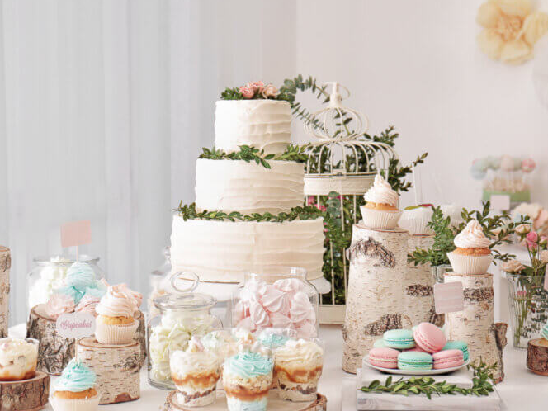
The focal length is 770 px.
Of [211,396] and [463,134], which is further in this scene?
[463,134]

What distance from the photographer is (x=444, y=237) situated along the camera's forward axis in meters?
1.96

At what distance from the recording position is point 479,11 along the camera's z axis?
4.28m

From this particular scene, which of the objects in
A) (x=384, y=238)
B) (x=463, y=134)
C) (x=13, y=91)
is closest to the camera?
(x=384, y=238)

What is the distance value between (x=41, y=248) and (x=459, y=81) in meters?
2.54

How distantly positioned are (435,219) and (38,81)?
1.96m

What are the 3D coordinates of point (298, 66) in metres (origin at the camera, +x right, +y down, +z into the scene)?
(0.16, -0.93, 5.15)

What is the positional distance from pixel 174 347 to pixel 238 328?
15 cm

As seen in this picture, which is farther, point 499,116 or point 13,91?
point 499,116

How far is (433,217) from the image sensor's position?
6.61ft

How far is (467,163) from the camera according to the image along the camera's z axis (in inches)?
175

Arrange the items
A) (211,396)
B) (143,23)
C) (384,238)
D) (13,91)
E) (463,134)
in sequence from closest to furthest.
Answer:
(211,396) < (384,238) < (13,91) < (143,23) < (463,134)

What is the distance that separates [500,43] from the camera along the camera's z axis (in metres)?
4.24

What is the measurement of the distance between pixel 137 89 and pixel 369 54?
1.70 meters

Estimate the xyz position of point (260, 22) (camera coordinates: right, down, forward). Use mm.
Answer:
(-84, -1133, 4761)

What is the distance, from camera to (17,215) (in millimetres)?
3220

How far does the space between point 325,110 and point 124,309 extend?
1.25 meters

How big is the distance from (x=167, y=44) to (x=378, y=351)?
269 cm

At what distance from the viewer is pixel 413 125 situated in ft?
15.3

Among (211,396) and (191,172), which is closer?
(211,396)

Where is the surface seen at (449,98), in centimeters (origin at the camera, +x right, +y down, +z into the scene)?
(103, -63, 450)

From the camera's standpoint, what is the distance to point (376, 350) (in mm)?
1627

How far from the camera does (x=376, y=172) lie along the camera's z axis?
256cm
